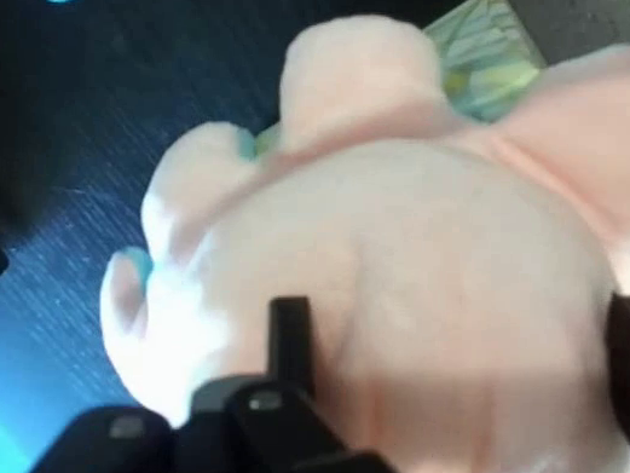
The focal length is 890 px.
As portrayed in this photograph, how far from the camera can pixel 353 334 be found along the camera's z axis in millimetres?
159

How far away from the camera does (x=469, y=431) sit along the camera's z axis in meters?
0.155

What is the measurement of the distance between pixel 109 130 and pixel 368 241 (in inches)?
9.21

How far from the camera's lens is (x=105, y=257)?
40.0 centimetres

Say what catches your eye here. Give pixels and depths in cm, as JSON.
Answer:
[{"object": "tissue box", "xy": [486, 56], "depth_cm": 31.5}, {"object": "plush", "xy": [412, 213], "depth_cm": 16.8}]

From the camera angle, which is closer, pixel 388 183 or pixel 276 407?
pixel 276 407

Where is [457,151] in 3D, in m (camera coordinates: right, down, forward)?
(0.029, -0.017, 0.179)

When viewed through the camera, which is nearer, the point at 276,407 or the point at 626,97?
the point at 276,407

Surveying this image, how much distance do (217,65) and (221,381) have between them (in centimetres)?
23.8

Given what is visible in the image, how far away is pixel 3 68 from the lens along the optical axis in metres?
0.368

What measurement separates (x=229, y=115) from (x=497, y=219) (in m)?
0.215

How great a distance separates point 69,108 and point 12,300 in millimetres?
102

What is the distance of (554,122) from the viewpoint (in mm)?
190

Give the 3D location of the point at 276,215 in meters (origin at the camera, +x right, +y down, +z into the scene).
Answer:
(-0.008, -0.004, 0.172)

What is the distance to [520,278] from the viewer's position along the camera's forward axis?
0.164 metres

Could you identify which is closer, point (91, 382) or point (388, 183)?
point (388, 183)

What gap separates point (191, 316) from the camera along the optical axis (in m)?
0.171

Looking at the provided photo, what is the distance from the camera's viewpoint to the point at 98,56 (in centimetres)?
36.2
